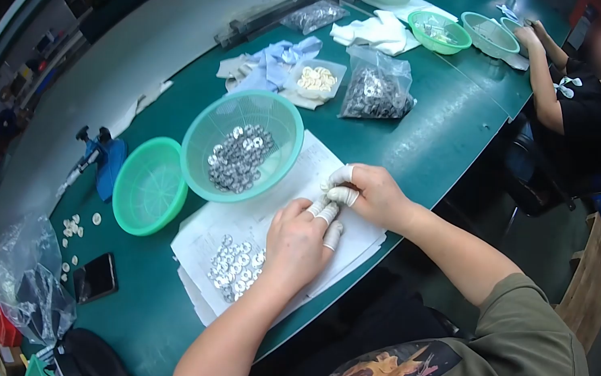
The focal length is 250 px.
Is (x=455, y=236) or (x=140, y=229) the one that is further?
(x=140, y=229)

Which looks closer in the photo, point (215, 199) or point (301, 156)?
point (215, 199)

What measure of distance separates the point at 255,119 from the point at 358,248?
0.891ft

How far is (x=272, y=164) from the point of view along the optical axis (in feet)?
1.279

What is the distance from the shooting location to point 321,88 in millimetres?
420

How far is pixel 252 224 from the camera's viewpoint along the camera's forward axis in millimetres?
357

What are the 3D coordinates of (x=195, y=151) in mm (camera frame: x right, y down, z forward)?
(-170, -62, 375)

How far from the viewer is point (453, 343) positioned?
214 millimetres

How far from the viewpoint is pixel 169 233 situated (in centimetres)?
36.5

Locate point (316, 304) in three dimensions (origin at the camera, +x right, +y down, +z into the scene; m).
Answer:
(0.021, 0.155, 0.309)

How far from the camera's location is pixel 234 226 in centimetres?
36.0

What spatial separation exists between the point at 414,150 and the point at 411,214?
0.146 meters

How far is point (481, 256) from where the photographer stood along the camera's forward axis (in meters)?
0.262

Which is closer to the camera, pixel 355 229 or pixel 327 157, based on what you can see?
pixel 355 229

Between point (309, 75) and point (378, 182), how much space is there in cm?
27.0

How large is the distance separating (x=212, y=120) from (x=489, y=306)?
507mm

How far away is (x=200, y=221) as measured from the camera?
366 mm

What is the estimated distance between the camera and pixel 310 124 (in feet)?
1.379

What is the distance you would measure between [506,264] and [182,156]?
0.507 meters

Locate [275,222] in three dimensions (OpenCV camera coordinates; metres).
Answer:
(-0.033, 0.044, 0.316)

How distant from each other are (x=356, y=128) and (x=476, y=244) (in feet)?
0.877

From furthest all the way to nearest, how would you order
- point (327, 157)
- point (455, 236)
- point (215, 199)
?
point (327, 157), point (215, 199), point (455, 236)

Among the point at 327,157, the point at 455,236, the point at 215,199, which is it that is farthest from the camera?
the point at 327,157
